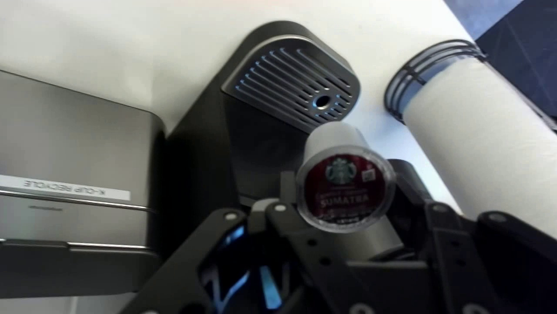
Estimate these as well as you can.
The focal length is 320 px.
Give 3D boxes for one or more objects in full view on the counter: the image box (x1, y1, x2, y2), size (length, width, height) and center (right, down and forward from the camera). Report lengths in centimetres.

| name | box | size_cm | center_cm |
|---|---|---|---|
| black wire holder | [384, 39, 487, 123] | [15.7, 6.7, 2.1] | [23.5, -13.4, 50.9] |

